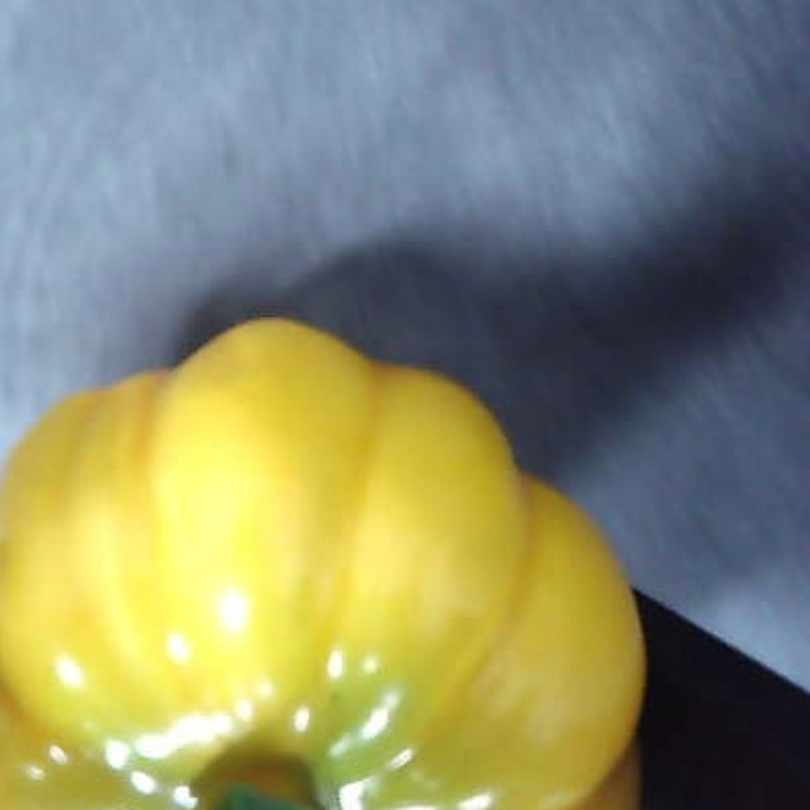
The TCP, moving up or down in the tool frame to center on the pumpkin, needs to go 3cm up.
